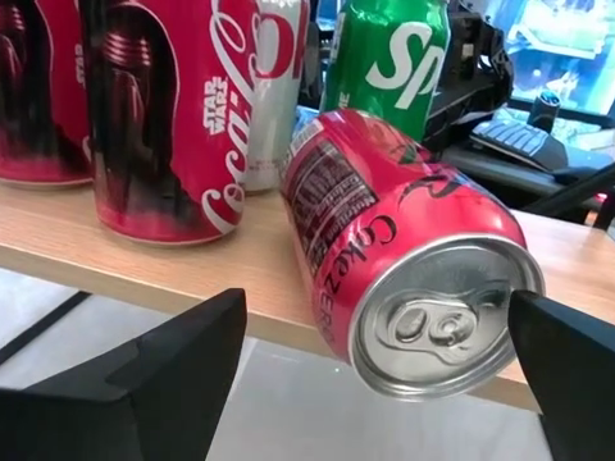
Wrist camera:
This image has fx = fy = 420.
Question: Camera distance of point (113, 213)?
A: 175 mm
B: 366 mm
Answer: A

Question: Depth estimate for point (613, 137), please.
A: 2899 mm
B: 1801 mm
Answer: A

Question: Is point (23, 63) in front of point (345, 128), as seen from the camera?
A: Yes
B: No
Answer: B

